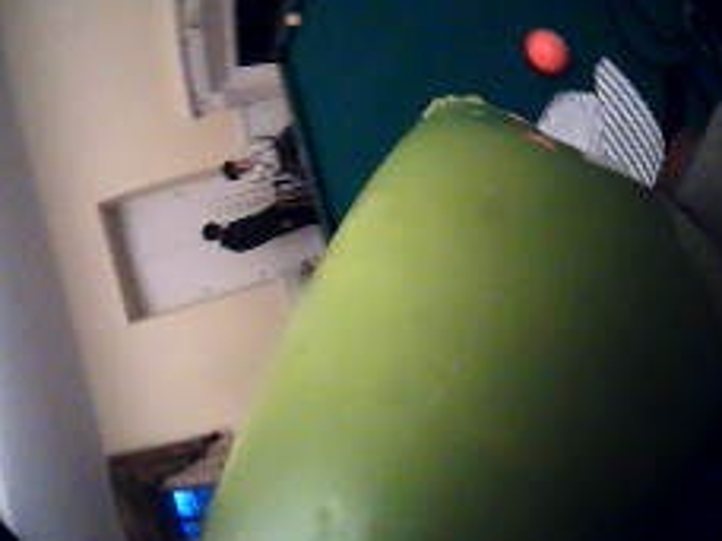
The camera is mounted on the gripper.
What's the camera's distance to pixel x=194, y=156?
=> 2.26m
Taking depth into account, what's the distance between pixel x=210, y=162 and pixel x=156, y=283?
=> 1.65m
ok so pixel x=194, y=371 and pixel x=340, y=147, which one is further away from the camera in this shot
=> pixel x=194, y=371
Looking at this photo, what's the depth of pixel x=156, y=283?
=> 2.46m
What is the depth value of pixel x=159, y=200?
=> 2.39m
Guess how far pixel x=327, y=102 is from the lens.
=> 0.75m
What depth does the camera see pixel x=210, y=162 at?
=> 2.38m
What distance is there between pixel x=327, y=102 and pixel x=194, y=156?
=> 2.46m
